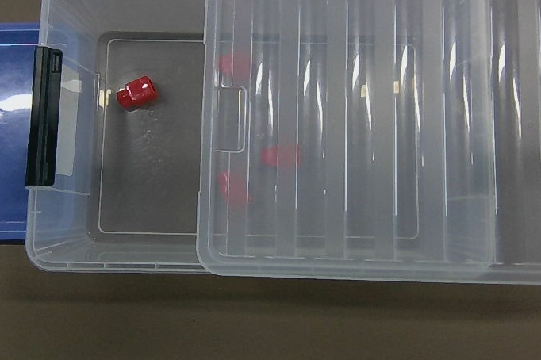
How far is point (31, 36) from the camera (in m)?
0.85
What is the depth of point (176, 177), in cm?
84.9
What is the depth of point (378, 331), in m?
0.82
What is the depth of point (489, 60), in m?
0.69
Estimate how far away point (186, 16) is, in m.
0.88
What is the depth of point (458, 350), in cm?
81.9
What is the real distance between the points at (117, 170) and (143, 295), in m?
0.20
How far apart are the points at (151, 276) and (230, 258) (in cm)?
21.6
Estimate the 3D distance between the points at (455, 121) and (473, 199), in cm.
9.8
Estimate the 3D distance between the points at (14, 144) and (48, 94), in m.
0.20
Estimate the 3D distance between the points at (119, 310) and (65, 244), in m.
0.13
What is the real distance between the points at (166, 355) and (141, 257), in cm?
15.1
